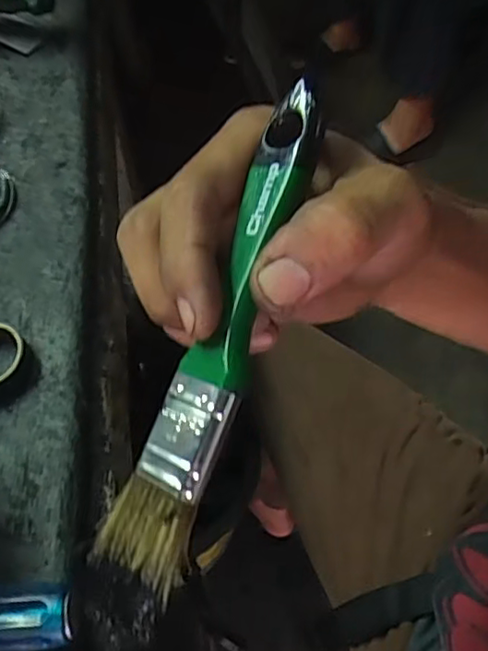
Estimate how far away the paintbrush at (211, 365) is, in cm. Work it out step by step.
Edges: (318, 106), (127, 570)
Actual size across the line of sight ≈ 15.7 cm
Apparent size = √((318 − 127)² + (570 − 106)²) = 502 px
Focal length ≈ 610 px
Depth = focal length × actual size ÷ apparent size = 610 × 15.7 ÷ 502 = 19.1 cm
